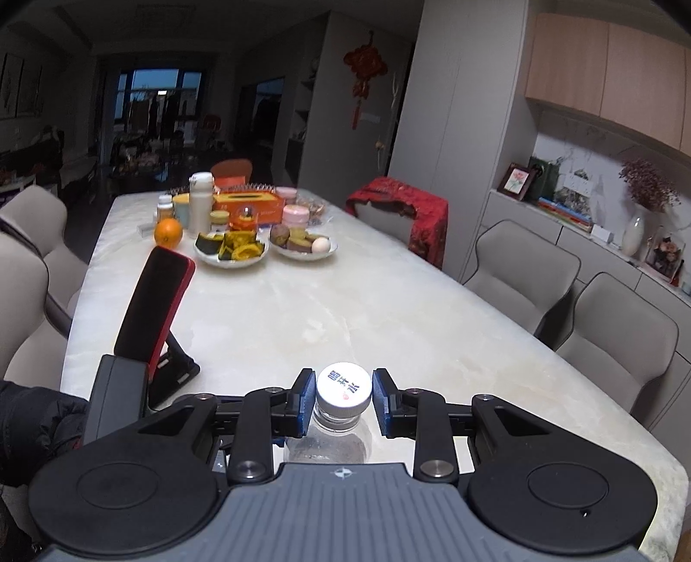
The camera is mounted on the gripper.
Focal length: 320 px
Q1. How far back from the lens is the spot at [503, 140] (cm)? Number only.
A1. 125.0

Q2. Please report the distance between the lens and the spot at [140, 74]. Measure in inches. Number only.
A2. 134.0

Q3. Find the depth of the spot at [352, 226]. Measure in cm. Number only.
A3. 107.4

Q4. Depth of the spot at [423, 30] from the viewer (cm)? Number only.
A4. 141.3

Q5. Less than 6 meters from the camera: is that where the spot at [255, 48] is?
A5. Yes

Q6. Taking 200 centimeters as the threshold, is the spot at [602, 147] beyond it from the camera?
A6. No

